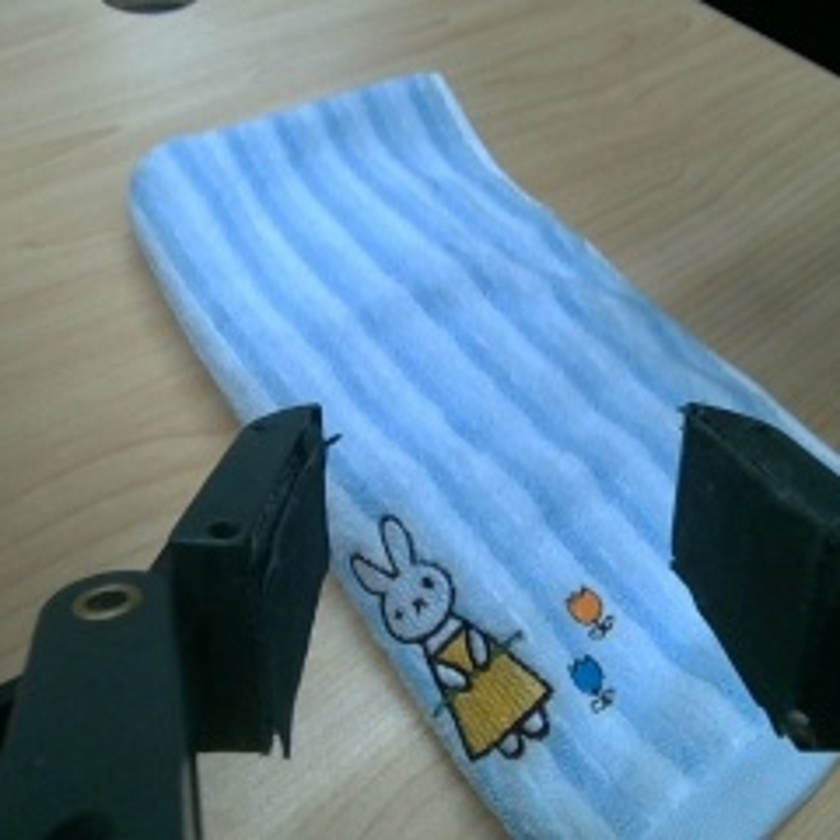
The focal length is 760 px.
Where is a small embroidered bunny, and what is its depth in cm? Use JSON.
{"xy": [491, 691], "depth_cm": 16.8}
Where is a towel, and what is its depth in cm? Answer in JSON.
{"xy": [390, 295], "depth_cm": 23.2}
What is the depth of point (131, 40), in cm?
34.7
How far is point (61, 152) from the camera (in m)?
0.29
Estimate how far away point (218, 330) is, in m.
0.22
